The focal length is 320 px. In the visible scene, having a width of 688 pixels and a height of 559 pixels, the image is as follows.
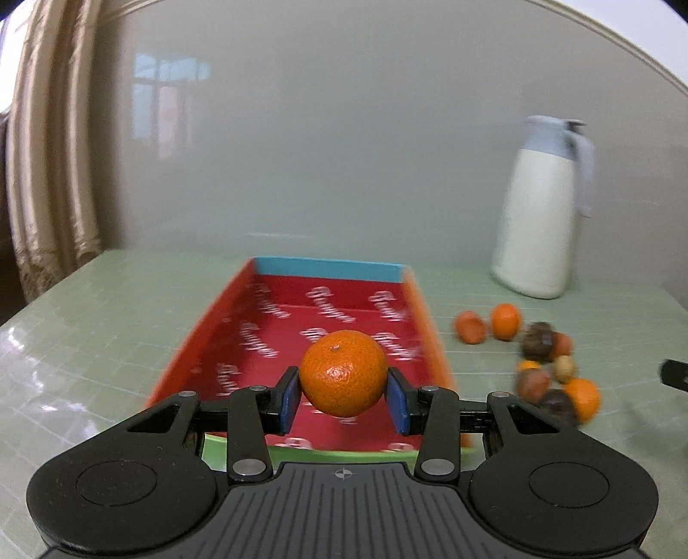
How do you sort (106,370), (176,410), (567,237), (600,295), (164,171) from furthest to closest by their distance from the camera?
1. (164,171)
2. (600,295)
3. (567,237)
4. (106,370)
5. (176,410)

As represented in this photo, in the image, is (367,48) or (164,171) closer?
(367,48)

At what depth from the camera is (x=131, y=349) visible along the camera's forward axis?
0.858 feet

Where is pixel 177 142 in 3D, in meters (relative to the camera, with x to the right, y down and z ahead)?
(-0.298, -0.278, 0.474)

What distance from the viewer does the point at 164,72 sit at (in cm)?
41.2

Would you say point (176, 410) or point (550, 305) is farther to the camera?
point (550, 305)

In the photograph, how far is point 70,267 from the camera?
48.4 centimetres

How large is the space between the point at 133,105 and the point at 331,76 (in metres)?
0.387

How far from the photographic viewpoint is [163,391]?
0.154m

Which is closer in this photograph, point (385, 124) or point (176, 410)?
point (176, 410)

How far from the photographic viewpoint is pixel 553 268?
1.272 feet

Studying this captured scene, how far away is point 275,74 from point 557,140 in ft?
1.429

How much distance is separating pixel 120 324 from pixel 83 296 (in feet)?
0.422

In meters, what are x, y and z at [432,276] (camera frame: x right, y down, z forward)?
(0.132, -0.031, 0.461)

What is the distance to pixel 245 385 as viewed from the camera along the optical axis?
239 mm

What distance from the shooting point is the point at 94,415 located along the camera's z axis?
0.181 m

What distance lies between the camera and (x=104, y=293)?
35.5 centimetres

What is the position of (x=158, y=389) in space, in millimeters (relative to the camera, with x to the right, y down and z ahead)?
(-101, 50, 150)

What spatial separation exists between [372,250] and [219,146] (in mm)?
323

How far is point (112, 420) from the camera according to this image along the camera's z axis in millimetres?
182

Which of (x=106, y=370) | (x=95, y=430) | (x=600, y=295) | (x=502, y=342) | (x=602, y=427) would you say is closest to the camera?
(x=95, y=430)

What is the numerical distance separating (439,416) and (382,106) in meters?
0.486

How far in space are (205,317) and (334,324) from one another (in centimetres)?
14.3
